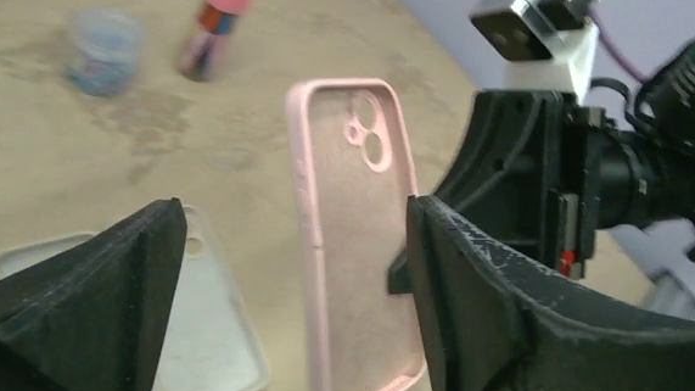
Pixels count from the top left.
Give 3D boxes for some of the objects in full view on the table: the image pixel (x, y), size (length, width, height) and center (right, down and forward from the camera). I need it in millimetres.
clear plastic cup: [106, 43], [56, 53, 55], [-215, -119, 436] mm

